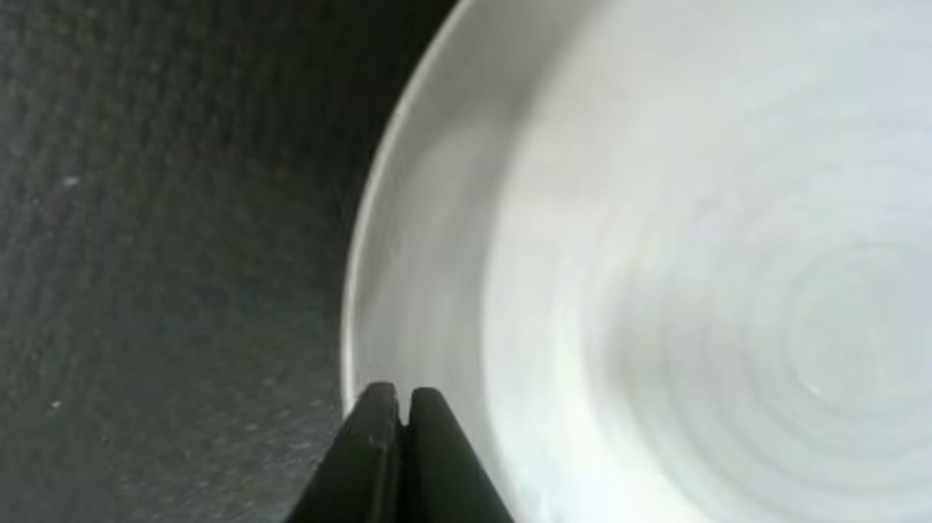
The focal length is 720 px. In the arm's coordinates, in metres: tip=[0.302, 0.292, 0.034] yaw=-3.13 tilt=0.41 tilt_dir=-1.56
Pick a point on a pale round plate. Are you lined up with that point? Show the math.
Pale round plate: pixel (761, 181)
Where the gripper would land: (398, 344)
Gap right in the picture ~ 0.065 m
Gap up in the picture ~ 0.029 m
Picture right, in the arm's axes = (cos(yaw), sin(yaw)) = (cos(-3.13), sin(-3.13)) = (-1.000, -0.012)
Picture up, in the arm's axes = (-sin(yaw), cos(yaw)) = (0.012, -1.000)
Move = gap right * picture right + gap up * picture up = 0.065 * (-1.000, -0.012) + 0.029 * (0.012, -1.000) = (-0.065, -0.030) m
Target = tip + move = (0.302, 0.292) + (-0.065, -0.030) = (0.237, 0.262) m
Distance to move = sqrt((-0.065)**2 + (-0.030)**2) = 0.072 m
Lined up (within 0.02 m)? 0.072 >= 0.02, so no
